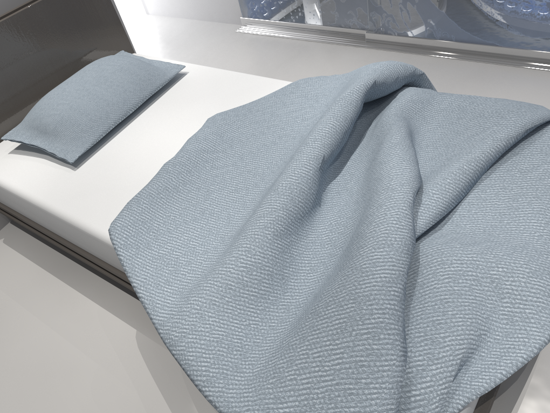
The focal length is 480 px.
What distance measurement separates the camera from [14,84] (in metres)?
2.12

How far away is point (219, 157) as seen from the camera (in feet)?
5.34

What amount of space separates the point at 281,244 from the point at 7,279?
58.4 inches

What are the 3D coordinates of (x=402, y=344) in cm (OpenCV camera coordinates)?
(25, 27, 94)

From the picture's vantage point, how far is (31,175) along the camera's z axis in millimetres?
1856

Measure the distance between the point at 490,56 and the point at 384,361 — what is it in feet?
7.23

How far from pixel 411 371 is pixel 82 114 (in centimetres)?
155

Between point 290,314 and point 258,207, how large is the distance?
332 mm

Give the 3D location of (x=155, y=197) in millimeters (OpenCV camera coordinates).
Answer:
(-372, -28, 1485)

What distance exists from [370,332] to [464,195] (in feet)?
1.79

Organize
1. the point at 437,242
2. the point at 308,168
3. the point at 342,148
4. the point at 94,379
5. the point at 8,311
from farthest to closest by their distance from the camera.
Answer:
the point at 8,311, the point at 94,379, the point at 342,148, the point at 308,168, the point at 437,242

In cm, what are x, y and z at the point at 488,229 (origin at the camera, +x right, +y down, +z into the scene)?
(53, 6, 119)

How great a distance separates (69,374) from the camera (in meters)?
1.68

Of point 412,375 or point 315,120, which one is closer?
point 412,375

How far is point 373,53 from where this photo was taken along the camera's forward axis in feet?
9.37

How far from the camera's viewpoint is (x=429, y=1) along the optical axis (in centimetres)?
256

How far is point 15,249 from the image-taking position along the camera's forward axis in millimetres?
2223

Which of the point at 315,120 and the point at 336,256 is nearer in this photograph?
the point at 336,256

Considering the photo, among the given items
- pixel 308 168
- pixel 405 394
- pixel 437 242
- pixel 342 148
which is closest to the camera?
pixel 405 394

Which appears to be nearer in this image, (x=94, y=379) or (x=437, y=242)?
(x=437, y=242)

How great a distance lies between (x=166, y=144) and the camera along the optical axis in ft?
5.98

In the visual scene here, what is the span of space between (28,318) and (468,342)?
1.68m

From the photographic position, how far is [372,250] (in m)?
1.06
